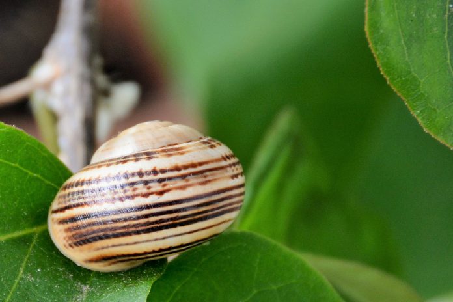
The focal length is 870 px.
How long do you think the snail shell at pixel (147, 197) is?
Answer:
0.7 inches
